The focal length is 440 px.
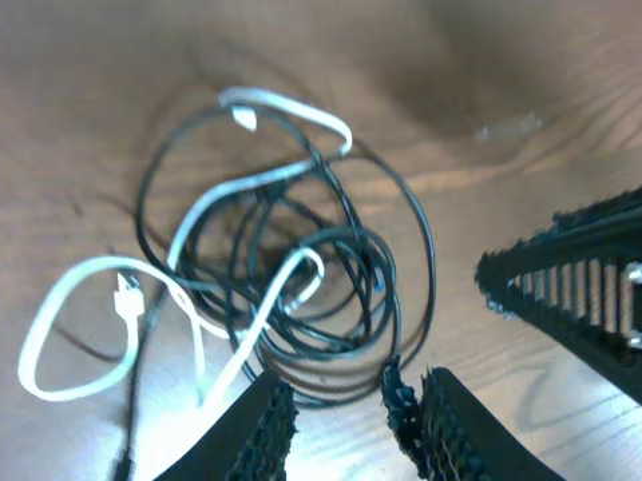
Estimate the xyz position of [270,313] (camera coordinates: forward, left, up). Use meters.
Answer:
(0.303, 0.034, -0.050)

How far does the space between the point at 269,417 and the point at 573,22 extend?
0.516m

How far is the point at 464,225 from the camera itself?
14.40 inches

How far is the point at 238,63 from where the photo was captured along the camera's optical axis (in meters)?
0.316

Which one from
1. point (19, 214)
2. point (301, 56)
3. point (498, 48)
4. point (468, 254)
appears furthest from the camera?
point (498, 48)

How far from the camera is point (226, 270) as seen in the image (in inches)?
11.84

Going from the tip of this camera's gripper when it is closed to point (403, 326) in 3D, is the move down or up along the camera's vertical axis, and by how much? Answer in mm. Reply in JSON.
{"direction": "down", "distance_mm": 34}

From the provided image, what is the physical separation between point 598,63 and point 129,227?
48.1 centimetres

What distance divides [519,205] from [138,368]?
335mm

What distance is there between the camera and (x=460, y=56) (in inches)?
14.97

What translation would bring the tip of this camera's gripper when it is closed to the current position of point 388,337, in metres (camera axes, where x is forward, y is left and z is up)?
(0.239, -0.046, -0.042)

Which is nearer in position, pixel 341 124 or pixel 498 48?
pixel 341 124

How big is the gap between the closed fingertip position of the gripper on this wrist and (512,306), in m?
0.093

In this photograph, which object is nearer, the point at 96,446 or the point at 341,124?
the point at 96,446

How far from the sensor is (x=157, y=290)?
0.286 meters

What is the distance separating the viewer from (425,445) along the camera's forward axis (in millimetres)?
92

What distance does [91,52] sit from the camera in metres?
0.287

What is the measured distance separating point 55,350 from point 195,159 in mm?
144

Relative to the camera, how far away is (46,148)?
274mm

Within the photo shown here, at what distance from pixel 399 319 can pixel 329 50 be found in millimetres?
218

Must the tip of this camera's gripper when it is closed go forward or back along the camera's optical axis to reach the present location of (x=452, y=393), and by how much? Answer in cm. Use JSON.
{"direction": "back", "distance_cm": 1.7}

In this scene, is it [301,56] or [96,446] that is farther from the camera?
[301,56]

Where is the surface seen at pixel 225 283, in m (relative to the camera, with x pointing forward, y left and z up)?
(0.299, 0.064, -0.029)

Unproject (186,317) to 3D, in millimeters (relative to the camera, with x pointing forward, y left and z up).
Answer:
(291, 87, -50)

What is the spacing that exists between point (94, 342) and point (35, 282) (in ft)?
0.158

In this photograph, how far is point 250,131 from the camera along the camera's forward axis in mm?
314

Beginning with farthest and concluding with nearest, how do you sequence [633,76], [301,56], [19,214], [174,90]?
1. [633,76]
2. [301,56]
3. [174,90]
4. [19,214]
